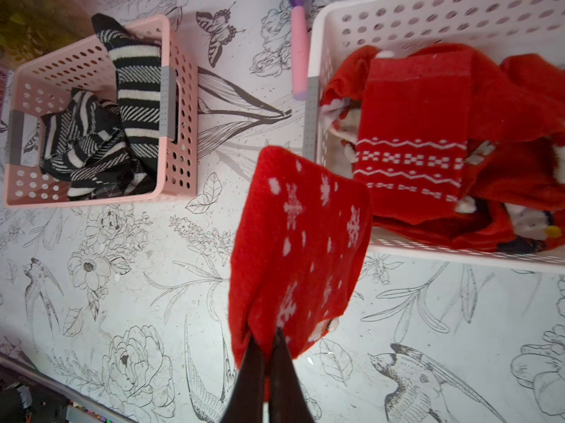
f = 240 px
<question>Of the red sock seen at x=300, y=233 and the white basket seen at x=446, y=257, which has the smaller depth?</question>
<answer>The red sock, by the look of it.</answer>
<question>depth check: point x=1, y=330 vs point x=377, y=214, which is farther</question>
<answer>Point x=1, y=330.</answer>
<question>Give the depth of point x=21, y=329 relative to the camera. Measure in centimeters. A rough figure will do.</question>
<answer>Point x=21, y=329 sits about 41 centimetres away.</answer>
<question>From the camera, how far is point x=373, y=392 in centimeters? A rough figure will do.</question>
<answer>Its depth is about 27 centimetres.</answer>
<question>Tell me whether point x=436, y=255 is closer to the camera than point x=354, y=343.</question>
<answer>yes</answer>
